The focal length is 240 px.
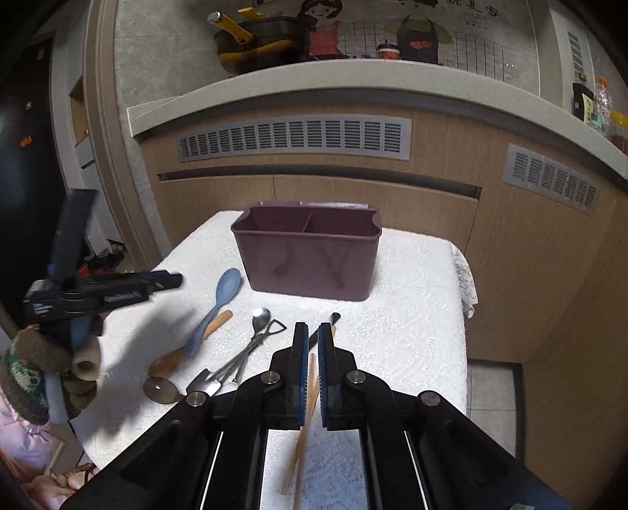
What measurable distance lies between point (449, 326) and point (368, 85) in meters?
0.396

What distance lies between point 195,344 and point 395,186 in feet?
1.434

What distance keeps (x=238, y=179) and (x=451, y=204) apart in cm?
48.9

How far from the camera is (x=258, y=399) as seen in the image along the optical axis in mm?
66

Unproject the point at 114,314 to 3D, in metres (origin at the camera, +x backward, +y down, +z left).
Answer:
(-0.319, 0.088, 0.357)

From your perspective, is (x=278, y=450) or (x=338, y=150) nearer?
(x=278, y=450)

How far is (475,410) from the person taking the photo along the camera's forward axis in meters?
0.571

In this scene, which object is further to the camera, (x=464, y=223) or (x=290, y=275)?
(x=464, y=223)

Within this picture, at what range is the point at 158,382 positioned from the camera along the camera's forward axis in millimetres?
222

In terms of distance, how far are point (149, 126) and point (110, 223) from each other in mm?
1374

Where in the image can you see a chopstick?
[304,428]

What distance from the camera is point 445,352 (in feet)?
0.824

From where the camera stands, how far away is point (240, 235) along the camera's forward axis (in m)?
0.297

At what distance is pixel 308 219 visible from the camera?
1.137 feet

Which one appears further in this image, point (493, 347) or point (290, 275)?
point (493, 347)

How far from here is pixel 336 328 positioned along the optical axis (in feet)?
0.977

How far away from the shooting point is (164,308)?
0.335 meters

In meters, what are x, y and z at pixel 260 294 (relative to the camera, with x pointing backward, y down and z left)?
(-0.353, 0.043, 0.077)
